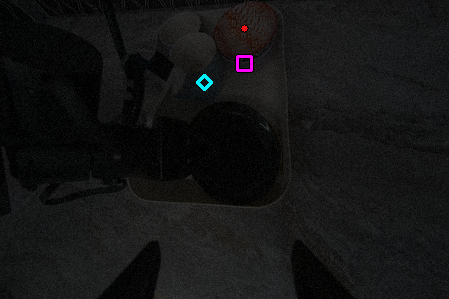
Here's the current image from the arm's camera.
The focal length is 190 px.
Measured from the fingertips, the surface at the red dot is 401 millimetres away.
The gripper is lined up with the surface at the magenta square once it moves 41 millimetres to the right and 53 millimetres up.
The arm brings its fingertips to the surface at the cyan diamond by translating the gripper 33 millimetres to the left, 27 millimetres up and 288 millimetres forward.
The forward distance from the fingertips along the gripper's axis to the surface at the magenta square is 312 millimetres.
